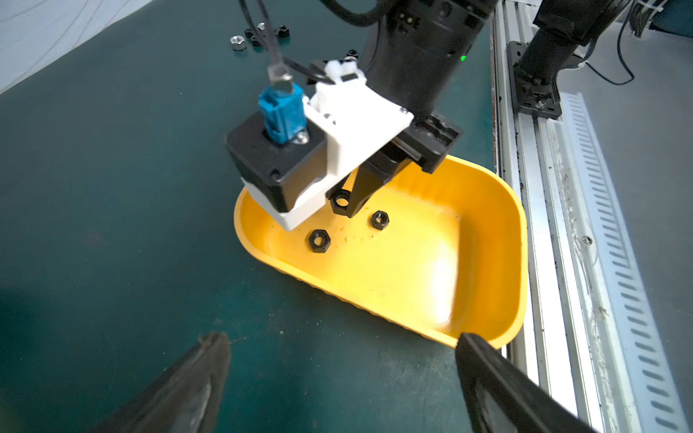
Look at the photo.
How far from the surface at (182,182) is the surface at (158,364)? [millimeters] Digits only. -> 180
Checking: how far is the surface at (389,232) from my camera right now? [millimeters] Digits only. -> 268
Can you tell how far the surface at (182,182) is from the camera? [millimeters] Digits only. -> 293
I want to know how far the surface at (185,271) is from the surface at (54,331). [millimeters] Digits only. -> 109
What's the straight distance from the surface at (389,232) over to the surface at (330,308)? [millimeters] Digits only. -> 97
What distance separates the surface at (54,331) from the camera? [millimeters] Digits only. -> 212
